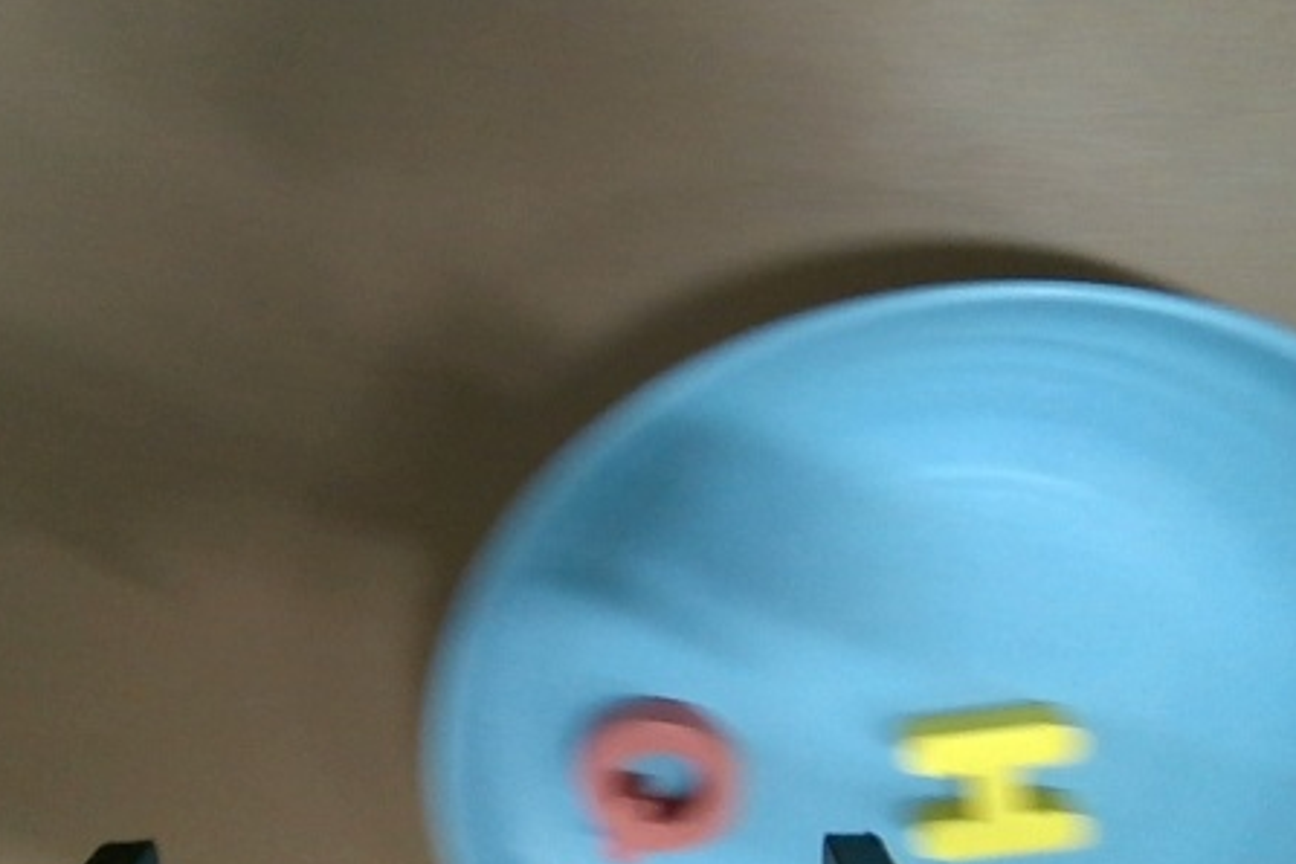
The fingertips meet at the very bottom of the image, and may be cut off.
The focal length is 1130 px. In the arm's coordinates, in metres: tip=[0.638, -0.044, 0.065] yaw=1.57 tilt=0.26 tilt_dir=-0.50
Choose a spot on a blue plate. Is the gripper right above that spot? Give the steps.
Blue plate: pixel (1027, 497)
Spot straight below the gripper: (546, 654)
Error right in the image ≈ 0.088 m
Error up in the image ≈ 0.032 m
Image right, in the arm's axes = (cos(yaw), sin(yaw)) = (cos(1.57), sin(1.57)) = (0.001, 1.000)
Image up, in the arm's axes = (-sin(yaw), cos(yaw)) = (-1.000, 0.001)
Move = error right × image right + error up × image up = 0.088 × (0.001, 1.000) + 0.032 × (-1.000, 0.001) = (-0.032, 0.088) m
New position = tip + move = (0.638, -0.044) + (-0.032, 0.088) = (0.606, 0.044) m
Length of the move = √((-0.032)² + 0.088²) = 0.094 m
Lined up (within 0.02 m)? 0.094 ≥ 0.02, so no
